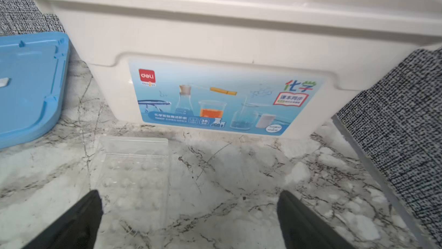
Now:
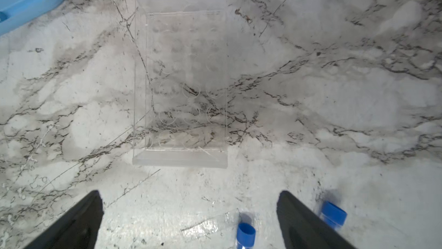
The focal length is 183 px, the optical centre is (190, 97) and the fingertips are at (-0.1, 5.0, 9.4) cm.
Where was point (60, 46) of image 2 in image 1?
[14, 174]
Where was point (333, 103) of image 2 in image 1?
out of view
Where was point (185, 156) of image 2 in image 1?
out of view
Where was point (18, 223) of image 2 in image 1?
out of view
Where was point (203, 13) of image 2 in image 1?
[149, 157]
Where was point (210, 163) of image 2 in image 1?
out of view
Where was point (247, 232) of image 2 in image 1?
out of view
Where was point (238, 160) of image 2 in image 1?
out of view
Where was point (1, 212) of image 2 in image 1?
out of view
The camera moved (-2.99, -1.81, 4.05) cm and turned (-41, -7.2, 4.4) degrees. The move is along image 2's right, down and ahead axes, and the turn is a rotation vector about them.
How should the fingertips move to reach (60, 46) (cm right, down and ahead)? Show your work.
Same point in image 1: (14, 174)
Lens distortion: small
Without the rotation = (14, 174) rotated by (41, 7.2, -4.4) degrees = (61, 47)
Parallax in x = 61 - 60 = 1 px, too small to triangulate
Estimated depth: about 19.2 cm
Right of the camera: about -13.7 cm
Down from the camera: about -5.0 cm
Offset = (right, down, depth) - fingertips = (-13.7, -5.0, 19.2) - (-0.1, 5.0, 9.4) = (-13.6, -10.0, 9.8) cm
Between the fingers? no
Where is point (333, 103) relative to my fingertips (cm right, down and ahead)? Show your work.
Same point in image 1: out of view, so can't triangulate
Estimated depth: about 16.4 cm
Right of the camera = (x - centre x) * depth / focal length = (333 - 190) * 16.4 / 183 = 12.8 cm
Down from the camera = (y - centre y) * depth / focal length = (103 - 97) * 16.4 / 183 = 0.5 cm
Offset = (right, down, depth) - fingertips = (12.8, 0.5, 16.4) - (-0.1, 5.0, 9.4) = (12.9, -4.5, 7.0) cm
Between the fingers? no
